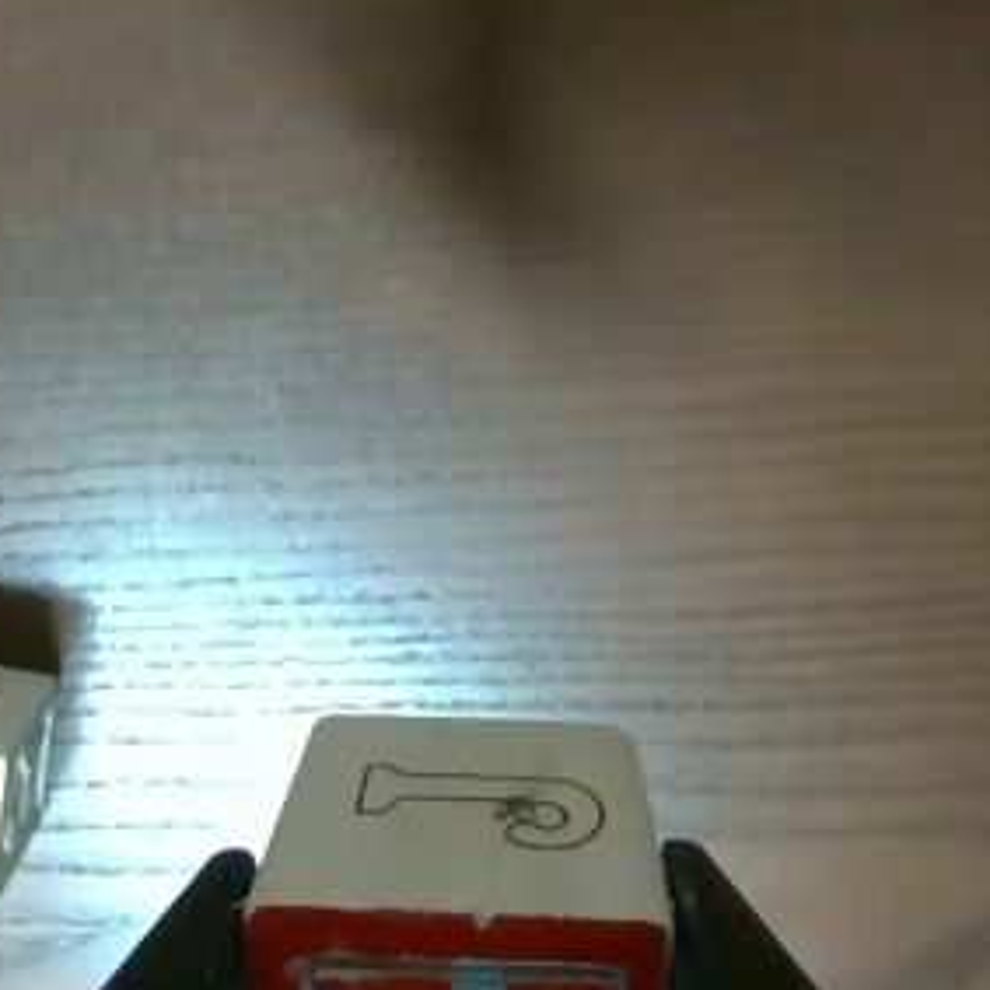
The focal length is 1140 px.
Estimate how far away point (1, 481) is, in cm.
18.9
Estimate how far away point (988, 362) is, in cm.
18.9
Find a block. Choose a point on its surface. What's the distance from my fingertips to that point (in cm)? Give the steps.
Where the fingertips would meet: pixel (438, 947), depth ≈ 9.5 cm
Block: pixel (456, 925), depth ≈ 7.5 cm
Forward = object depth − fingertip depth = 7.5 − 9.5 = -2.0 cm
Right of the fingertips ≈ 0.1 cm
Down from the fingertips ≈ -0.9 cm
Straight-line distance = √(forward² + right² + down²) = √((-2.0)² + 0.1² + (-0.9)²) = 2.2 cm
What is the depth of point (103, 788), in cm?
20.7
